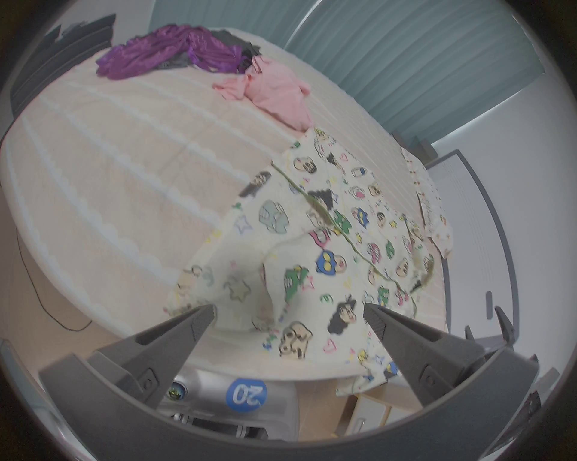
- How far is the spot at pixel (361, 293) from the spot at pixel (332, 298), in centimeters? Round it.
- Approximately 7 cm.
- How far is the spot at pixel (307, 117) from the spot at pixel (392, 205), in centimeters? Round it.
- Approximately 37 cm.
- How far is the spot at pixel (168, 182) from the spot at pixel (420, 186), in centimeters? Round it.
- Approximately 110 cm.
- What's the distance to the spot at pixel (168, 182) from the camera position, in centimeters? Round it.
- Estimated at 15 cm.
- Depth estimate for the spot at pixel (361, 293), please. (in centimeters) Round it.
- Depth: 24 cm.
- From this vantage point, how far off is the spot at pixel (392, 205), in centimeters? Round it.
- That's 44 cm.
